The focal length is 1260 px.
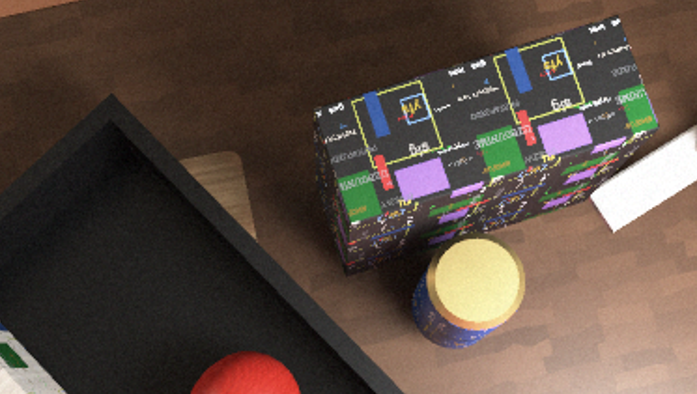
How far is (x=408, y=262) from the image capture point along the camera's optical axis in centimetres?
80.7

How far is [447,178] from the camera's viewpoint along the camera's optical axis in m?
0.622

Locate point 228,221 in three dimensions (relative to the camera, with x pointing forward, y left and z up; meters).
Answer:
(0.734, 0.070, -0.014)

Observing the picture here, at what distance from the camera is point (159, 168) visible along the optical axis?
74.0 cm

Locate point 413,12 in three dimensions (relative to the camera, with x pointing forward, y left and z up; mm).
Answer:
(840, -43, 123)

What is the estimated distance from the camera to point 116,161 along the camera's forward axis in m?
0.814

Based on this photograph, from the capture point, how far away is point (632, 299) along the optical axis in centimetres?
80.4

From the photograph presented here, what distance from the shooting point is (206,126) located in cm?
82.3

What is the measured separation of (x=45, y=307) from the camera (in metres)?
0.795

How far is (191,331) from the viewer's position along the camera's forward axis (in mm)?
793

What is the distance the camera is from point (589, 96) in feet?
2.072
